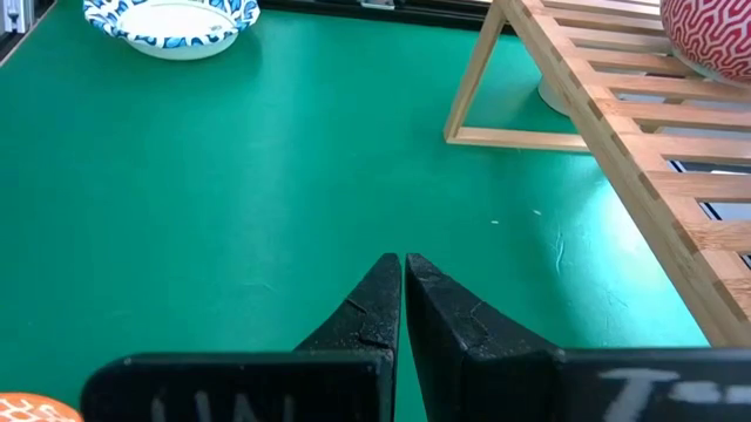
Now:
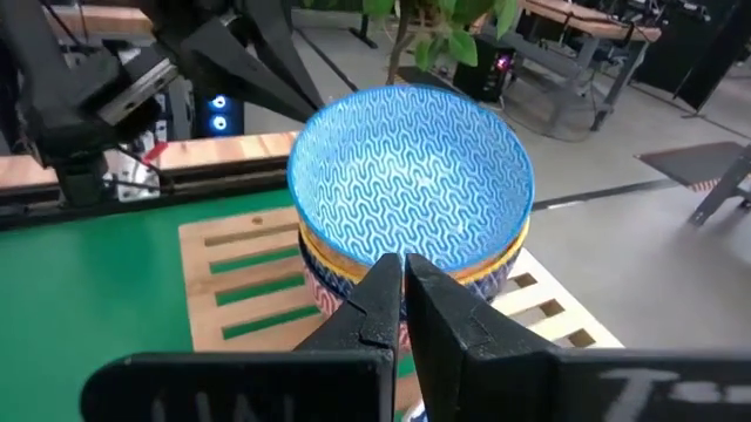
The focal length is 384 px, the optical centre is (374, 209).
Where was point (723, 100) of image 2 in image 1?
out of view
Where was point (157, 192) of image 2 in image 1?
[390, 6]
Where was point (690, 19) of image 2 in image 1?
out of view
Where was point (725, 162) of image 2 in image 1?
out of view
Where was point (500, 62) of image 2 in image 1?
out of view
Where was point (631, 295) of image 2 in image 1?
out of view
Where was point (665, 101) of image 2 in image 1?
out of view
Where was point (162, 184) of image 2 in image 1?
[393, 1]
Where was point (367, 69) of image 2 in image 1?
out of view
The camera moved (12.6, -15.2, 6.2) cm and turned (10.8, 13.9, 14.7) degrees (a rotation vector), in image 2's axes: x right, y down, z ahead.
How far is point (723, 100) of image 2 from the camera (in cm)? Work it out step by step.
Match in image 1: out of view, so can't triangulate
Depth by eye ≈ 453.5 cm
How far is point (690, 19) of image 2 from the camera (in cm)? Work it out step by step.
Match in image 1: out of view, so can't triangulate
Depth by eye ≈ 355.1 cm
